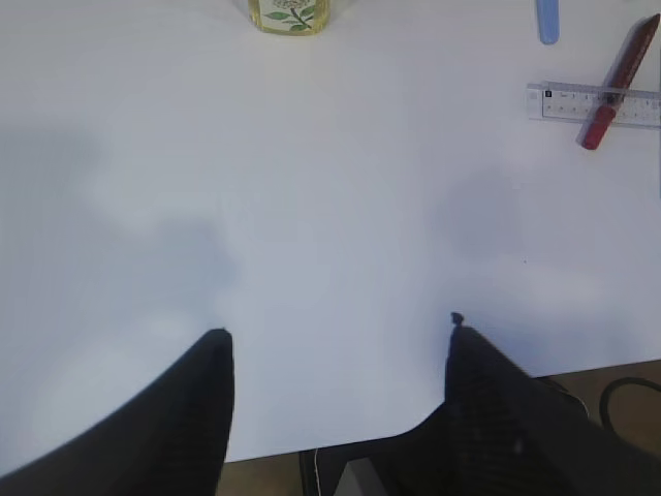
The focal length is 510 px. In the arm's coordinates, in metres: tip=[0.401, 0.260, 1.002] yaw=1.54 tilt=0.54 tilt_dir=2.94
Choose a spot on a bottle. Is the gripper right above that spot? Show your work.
Bottle: at (296, 18)
Where the gripper would land: (300, 332)
Gap right in the image ≈ -0.008 m
Gap up in the image ≈ 0.225 m
Image right, in the arm's axes = (cos(yaw), sin(yaw)) = (cos(1.54), sin(1.54)) = (0.031, 1.000)
Image up, in the arm's axes = (-sin(yaw), cos(yaw)) = (-1.000, 0.031)
Move = gap right × image right + gap up × image up = -0.008 × (0.031, 1.000) + 0.225 × (-1.000, 0.031) = (-0.225, -0.001) m
Target = tip + move = (0.401, 0.260) + (-0.225, -0.001) = (0.176, 0.259) m
Distance to move = √((-0.225)² + (-0.001)²) = 0.225 m
Lined up (within 0.02 m)? 0.225 ≥ 0.02, so no
